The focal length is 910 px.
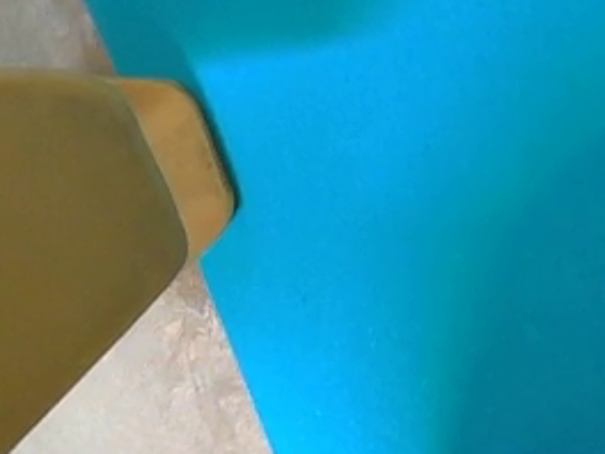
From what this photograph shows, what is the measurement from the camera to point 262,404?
0.357 ft

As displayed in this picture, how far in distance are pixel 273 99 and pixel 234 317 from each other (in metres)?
0.031

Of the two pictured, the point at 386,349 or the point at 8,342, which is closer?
the point at 8,342

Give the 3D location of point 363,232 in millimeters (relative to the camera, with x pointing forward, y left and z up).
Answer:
(81, -6, -1)

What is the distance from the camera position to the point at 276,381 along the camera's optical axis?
10.4cm

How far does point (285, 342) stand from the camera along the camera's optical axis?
0.325 ft

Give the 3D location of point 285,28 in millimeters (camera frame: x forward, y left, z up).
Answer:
(80, 1, 17)

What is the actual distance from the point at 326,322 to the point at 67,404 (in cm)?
9.5

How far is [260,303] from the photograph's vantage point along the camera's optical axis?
0.329 ft

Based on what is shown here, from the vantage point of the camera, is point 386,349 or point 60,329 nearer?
point 60,329

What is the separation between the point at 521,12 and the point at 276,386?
59 millimetres

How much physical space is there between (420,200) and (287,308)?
0.090 ft

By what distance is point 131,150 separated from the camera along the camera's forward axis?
65mm

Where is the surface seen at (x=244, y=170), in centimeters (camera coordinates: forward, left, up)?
(9.3, 0.6, 0.6)

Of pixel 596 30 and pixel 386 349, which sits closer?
pixel 596 30

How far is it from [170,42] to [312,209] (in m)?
0.024

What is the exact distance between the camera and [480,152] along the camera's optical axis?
0.217 ft

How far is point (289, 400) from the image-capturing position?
103 mm

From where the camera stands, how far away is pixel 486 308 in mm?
71

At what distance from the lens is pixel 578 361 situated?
6.5 cm

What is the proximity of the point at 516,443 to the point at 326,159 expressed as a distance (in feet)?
0.098
